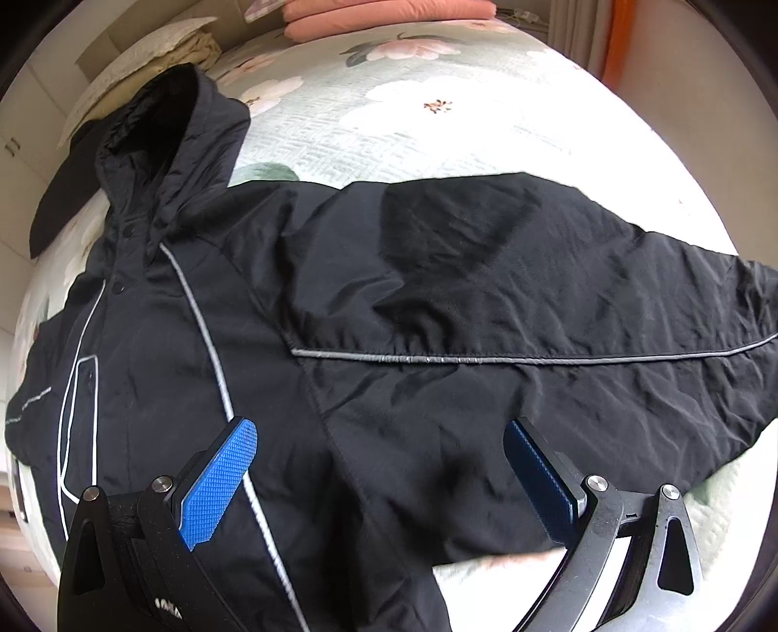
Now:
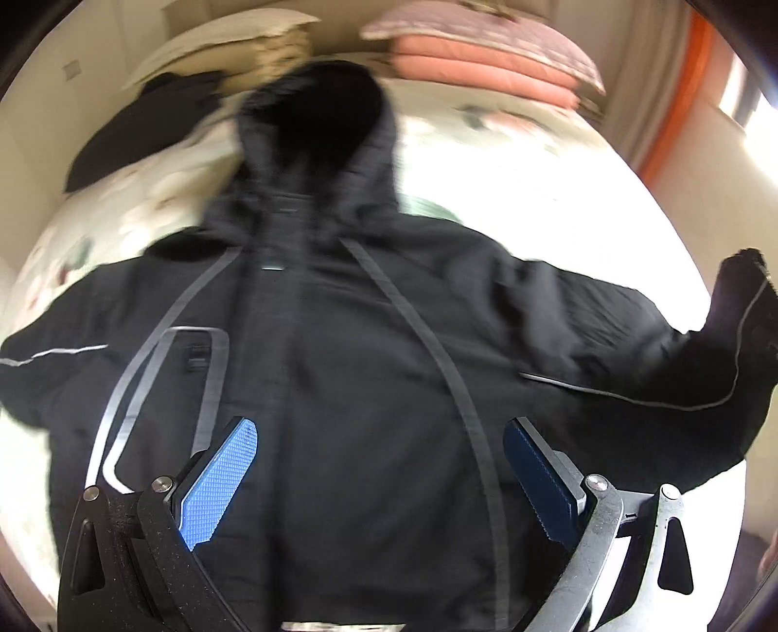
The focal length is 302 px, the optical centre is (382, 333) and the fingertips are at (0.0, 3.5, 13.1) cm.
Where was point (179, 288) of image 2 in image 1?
[81, 327]
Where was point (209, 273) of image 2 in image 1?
[93, 308]
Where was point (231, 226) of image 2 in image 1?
[100, 262]
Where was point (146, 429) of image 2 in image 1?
[74, 447]
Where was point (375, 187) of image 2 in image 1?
[205, 174]
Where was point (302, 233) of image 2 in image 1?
[140, 249]
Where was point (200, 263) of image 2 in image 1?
[91, 301]
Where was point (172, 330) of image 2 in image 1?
[77, 363]
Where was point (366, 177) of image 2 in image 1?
[188, 170]
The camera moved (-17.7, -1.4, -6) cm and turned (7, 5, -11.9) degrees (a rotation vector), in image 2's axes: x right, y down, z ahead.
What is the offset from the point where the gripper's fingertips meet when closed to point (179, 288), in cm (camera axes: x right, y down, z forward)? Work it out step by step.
In image 1: (81, 327)
Lens distortion: too large to triangulate
Estimated depth: about 26.2 cm
Right of the camera: about -21.4 cm
Down from the camera: about -4.7 cm
From the fingertips = (right, down, depth) - fingertips = (-21.4, -4.7, 26.2) - (0.0, 3.5, 13.1) = (-21.4, -8.2, 13.1) cm
Between the fingers? no
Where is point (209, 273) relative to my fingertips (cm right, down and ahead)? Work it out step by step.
In image 1: (93, 308)
Lens distortion: too large to triangulate
Estimated depth: about 26.8 cm
Right of the camera: about -17.7 cm
Down from the camera: about -6.0 cm
From the fingertips = (right, down, depth) - fingertips = (-17.7, -6.0, 26.8) - (0.0, 3.5, 13.1) = (-17.7, -9.5, 13.7) cm
Between the fingers? no
